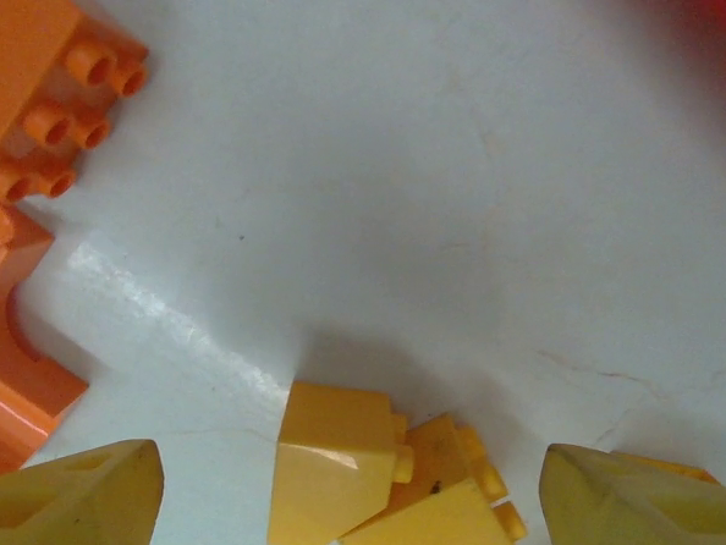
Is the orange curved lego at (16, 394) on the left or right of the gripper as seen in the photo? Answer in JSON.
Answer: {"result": "left"}
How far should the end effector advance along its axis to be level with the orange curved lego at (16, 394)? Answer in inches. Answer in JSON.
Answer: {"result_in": 1.2}
